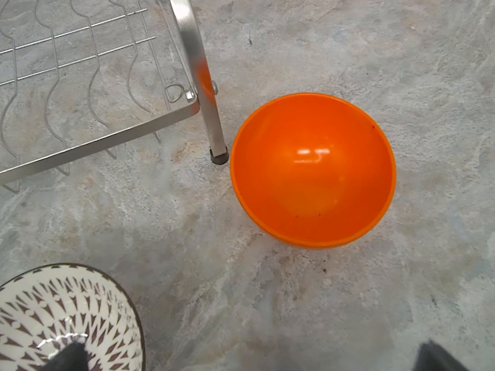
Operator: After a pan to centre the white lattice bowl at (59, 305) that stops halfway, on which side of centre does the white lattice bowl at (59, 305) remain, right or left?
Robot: left
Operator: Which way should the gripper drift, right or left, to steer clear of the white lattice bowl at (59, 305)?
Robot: right
